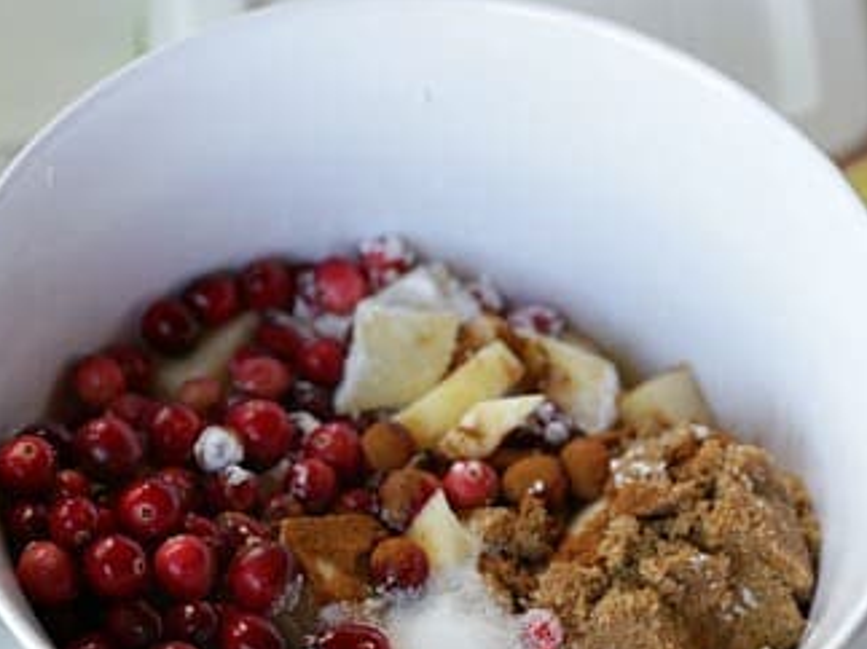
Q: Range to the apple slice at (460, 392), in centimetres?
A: 74.1 centimetres.
